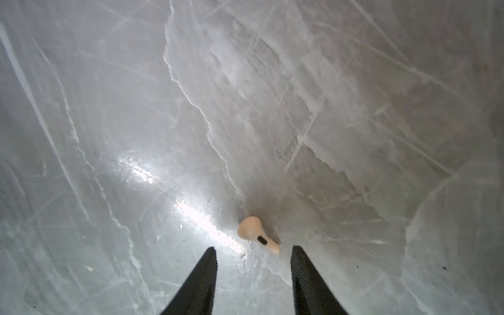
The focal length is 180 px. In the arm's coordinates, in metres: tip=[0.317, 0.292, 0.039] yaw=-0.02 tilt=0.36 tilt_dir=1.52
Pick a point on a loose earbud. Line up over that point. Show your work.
Loose earbud: at (256, 234)
Going straight down, the gripper lands at: (251, 234)
Gap right in the picture ≈ 0.004 m
Gap up in the picture ≈ 0.000 m
Picture right, in the arm's axes = (cos(yaw), sin(yaw)) = (cos(-0.02), sin(-0.02)) = (1.000, -0.020)
Picture up, in the arm's axes = (-sin(yaw), cos(yaw)) = (0.020, 1.000)
Move = gap right × picture right + gap up × picture up = 0.004 × (1.000, -0.020) + 0.000 × (0.020, 1.000) = (0.004, 0.000) m
New position = tip + move = (0.317, 0.292) + (0.004, 0.000) = (0.321, 0.292) m
Distance to move = √(0.004² + 0.000²) = 0.004 m
Already lined up (within 0.02 m)? 0.004 < 0.02, so yes
